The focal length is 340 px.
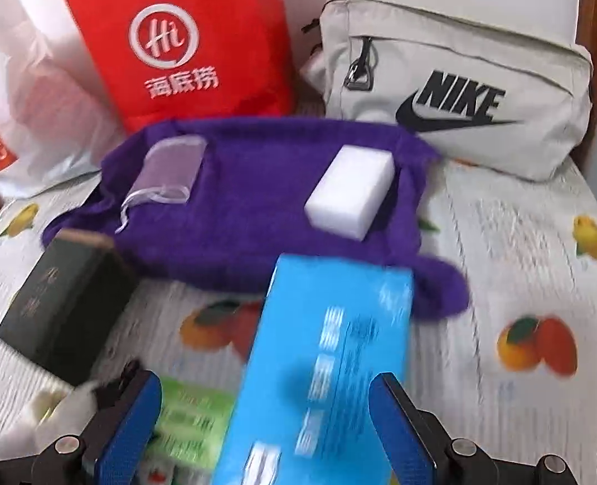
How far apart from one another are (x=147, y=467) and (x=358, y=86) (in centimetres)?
40.0

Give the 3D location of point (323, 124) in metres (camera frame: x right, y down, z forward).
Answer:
(0.030, -0.133, 0.371)

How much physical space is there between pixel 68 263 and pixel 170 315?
0.322 ft

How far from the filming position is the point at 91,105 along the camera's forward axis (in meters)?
0.392

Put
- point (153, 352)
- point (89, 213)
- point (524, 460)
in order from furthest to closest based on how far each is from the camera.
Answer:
point (89, 213) > point (153, 352) > point (524, 460)

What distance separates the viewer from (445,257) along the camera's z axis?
277mm

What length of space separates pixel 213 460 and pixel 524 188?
402 millimetres

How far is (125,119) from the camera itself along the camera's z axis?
1.384 feet

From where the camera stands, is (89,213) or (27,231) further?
(27,231)

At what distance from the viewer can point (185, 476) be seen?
0.181 meters

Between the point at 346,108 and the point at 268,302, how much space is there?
0.261 m

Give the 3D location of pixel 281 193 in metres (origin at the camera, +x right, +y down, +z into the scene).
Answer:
(-0.017, -0.049, 0.341)

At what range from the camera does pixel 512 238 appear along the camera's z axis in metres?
0.286

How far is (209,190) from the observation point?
0.355 meters

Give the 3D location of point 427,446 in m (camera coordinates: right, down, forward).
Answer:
(0.034, 0.049, 0.070)

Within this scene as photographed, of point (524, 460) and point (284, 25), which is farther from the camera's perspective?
point (284, 25)

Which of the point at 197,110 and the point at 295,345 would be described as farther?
the point at 197,110

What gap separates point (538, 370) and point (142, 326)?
32.5 centimetres

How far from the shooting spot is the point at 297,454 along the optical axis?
14.1 centimetres

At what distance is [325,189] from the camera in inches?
11.45

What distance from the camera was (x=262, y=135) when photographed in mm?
393

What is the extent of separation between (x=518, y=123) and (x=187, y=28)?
1.204 ft

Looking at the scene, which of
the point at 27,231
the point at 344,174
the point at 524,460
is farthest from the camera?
the point at 27,231
